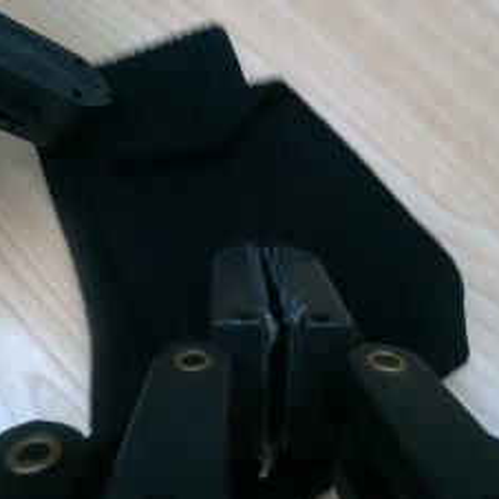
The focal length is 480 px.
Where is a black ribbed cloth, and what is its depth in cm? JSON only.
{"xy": [206, 168], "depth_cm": 14.7}
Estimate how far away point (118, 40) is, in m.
0.18
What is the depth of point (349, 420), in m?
0.07
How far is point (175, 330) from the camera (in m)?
0.12
